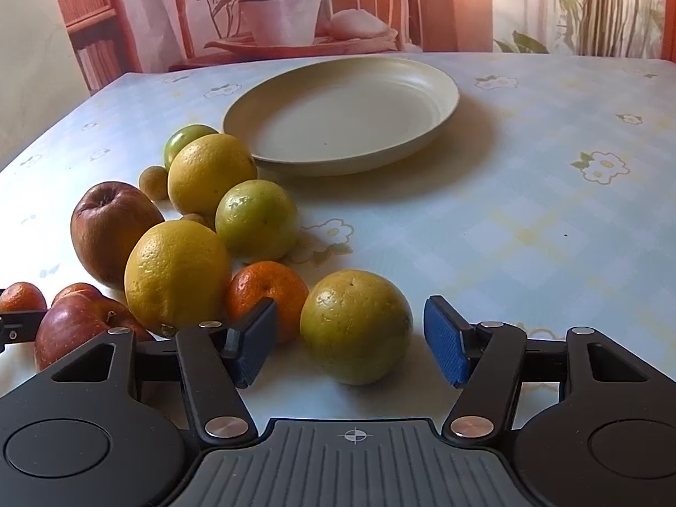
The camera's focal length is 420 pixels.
Q1. Can I get the width of the yellow-green fruit?
A1. It's about 1.6 inches across.

Q2. the depth at the yellow-green fruit?
A2. Roughly 5.1 inches.

